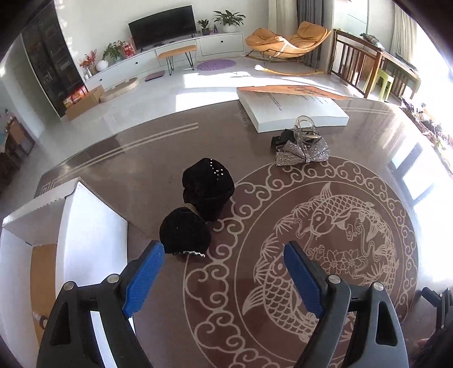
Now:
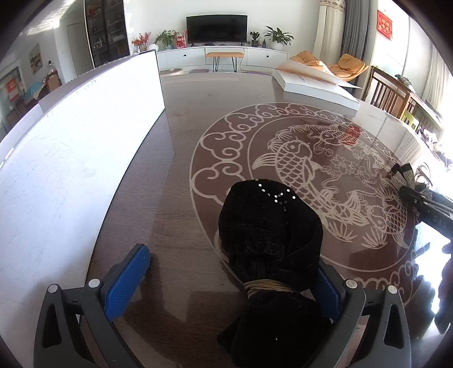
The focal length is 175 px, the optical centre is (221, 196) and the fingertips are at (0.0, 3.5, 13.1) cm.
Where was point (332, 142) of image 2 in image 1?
[324, 229]
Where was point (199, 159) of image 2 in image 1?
[192, 314]
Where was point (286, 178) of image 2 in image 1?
[275, 314]
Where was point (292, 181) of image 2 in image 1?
[280, 315]
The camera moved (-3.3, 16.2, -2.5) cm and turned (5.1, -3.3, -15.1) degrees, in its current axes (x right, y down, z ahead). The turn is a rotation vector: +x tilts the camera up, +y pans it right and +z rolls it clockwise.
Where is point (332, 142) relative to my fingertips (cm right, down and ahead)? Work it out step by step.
In image 1: (324, 229)
Lens distortion: too large to triangulate
Estimated depth ≈ 19.5 cm
Right of the camera ≈ 15.0 cm
Down from the camera ≈ -7.3 cm
From the fingertips = (right, down, depth) - fingertips = (15.0, -7.3, 19.5) - (0.0, 3.5, 13.1) = (15.0, -10.8, 6.4) cm
If I closed now, would that point be between the fingertips? no
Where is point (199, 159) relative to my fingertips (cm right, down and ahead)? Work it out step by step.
In image 1: (192, 314)
Lens distortion: too large to triangulate
Estimated depth ≈ 16.9 cm
Right of the camera ≈ -2.3 cm
Down from the camera ≈ -3.6 cm
From the fingertips = (right, down, depth) - fingertips = (-2.3, -3.6, 16.9) - (0.0, 3.5, 13.1) = (-2.3, -7.1, 3.8) cm
If I closed now, would that point be between the fingertips? no
